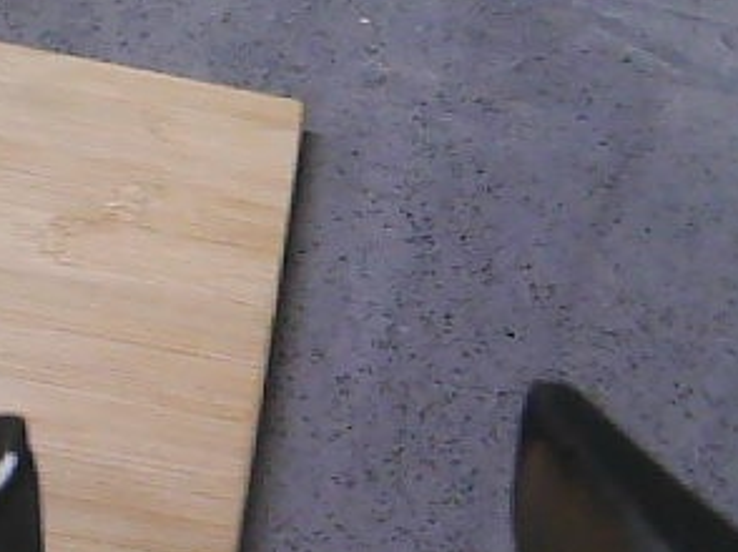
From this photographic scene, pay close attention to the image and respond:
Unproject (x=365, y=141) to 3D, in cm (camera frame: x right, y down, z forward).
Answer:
(-0.1, -5.1, 46.9)

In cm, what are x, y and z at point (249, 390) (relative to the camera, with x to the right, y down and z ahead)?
(-3.3, 3.2, 34.8)

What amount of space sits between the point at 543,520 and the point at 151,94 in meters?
0.350

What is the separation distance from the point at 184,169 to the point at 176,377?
0.090 m

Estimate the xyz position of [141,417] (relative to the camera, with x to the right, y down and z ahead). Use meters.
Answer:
(-0.061, 0.038, 0.333)

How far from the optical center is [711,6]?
604 millimetres

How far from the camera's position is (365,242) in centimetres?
42.7

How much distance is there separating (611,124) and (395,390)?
0.187 meters

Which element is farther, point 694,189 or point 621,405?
point 694,189

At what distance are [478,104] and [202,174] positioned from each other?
0.466ft

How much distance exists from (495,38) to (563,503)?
1.512ft

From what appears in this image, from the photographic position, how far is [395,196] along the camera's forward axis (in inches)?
17.67

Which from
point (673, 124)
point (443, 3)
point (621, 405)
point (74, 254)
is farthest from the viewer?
point (443, 3)

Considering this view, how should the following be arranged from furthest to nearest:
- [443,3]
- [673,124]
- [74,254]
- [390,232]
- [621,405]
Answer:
[443,3]
[673,124]
[390,232]
[621,405]
[74,254]

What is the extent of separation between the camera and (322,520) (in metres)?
0.341

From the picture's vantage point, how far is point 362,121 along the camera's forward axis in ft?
1.569

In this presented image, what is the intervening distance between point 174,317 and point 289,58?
0.173 meters

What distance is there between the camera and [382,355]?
38.9 cm

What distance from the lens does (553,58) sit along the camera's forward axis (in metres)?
0.541

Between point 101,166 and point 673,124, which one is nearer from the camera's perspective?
point 101,166

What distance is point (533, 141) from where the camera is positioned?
49.2cm

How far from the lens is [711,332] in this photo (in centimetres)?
43.1

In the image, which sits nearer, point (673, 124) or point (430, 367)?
point (430, 367)
